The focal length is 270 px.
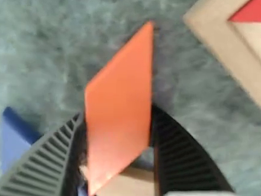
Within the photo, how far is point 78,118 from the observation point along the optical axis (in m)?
0.113

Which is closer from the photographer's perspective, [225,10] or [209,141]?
[225,10]

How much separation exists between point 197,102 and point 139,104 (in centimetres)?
2.7

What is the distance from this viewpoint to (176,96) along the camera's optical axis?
0.115 meters

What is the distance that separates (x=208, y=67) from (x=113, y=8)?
0.145 feet

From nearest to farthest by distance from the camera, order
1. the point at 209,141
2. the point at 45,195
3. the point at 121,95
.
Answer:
the point at 45,195
the point at 121,95
the point at 209,141

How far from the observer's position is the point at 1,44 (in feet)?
0.331

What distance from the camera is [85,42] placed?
0.334 ft

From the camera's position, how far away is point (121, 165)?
11.8 cm

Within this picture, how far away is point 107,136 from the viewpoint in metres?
0.112

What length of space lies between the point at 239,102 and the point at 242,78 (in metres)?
0.018

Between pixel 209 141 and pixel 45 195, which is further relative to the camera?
pixel 209 141

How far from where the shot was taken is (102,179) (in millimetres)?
120

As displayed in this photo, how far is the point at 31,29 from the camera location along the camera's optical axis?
99 millimetres

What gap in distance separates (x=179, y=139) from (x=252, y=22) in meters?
0.048

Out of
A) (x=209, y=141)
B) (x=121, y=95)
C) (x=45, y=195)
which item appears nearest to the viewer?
(x=45, y=195)

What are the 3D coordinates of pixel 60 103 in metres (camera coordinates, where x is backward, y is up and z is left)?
(-0.113, -0.002, 0.029)

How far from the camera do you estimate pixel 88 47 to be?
0.337 ft

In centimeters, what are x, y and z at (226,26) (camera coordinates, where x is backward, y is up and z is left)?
(-9.3, 2.4, -3.3)

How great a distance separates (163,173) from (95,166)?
0.038 meters

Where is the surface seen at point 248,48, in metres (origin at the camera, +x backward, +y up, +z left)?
(-0.099, 0.018, -0.042)

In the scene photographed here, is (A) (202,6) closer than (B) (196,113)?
Yes
